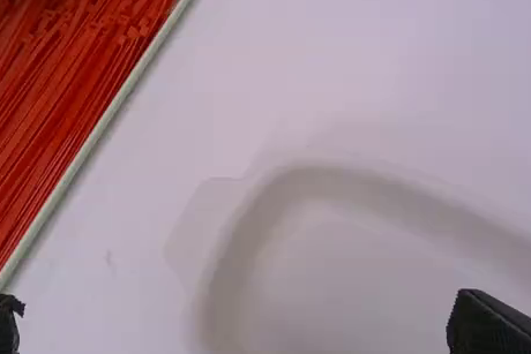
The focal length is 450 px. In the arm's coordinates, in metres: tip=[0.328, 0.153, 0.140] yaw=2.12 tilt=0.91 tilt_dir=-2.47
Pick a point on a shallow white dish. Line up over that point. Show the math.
Shallow white dish: pixel (359, 253)
Spot straight below the gripper: (290, 348)
Error right in the image: about 0.044 m
Error up in the image: about 0.051 m
Image right, in the arm's axes = (cos(yaw), sin(yaw)) = (cos(2.12), sin(2.12)) = (-0.522, 0.853)
Image up, in the arm's axes = (-sin(yaw), cos(yaw)) = (-0.853, -0.522)
Move = error right * image right + error up * image up = 0.044 * (-0.522, 0.853) + 0.051 * (-0.853, -0.522) = (-0.066, 0.011) m
Target = tip + move = (0.328, 0.153) + (-0.066, 0.011) = (0.262, 0.164) m
Length of the move = sqrt((-0.066)^2 + 0.011^2) = 0.067 m
Already lined up (within 0.02 m)? 0.067 >= 0.02, so no
